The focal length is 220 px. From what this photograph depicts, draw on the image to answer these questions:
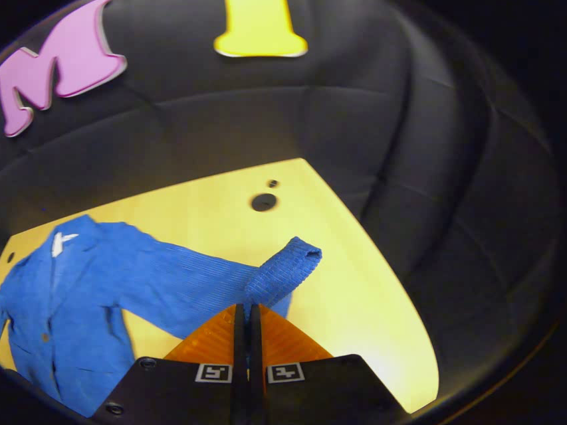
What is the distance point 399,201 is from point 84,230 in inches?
35.97

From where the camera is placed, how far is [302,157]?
0.570 metres

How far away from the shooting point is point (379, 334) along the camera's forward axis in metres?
0.203

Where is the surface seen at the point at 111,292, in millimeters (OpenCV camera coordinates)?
(-254, 141, 223)

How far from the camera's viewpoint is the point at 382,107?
0.510m

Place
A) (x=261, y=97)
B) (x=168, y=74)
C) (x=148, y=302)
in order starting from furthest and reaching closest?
(x=261, y=97) > (x=168, y=74) > (x=148, y=302)

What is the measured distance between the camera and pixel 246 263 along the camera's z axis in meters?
0.295

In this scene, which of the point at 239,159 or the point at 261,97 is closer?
the point at 261,97

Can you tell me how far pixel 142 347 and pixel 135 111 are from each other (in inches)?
19.38

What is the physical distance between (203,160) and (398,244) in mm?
734

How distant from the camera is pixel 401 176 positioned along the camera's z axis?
61.3cm

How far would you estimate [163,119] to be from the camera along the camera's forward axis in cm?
36.5

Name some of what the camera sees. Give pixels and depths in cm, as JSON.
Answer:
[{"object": "worktop", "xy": [347, 293], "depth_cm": 25.5}]

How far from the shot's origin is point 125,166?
40.2 centimetres

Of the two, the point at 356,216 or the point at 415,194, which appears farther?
the point at 356,216

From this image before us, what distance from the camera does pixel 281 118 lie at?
1.532 ft

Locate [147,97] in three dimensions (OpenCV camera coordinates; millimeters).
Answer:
(-262, -278, 311)

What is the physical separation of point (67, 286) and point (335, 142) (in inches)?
29.04
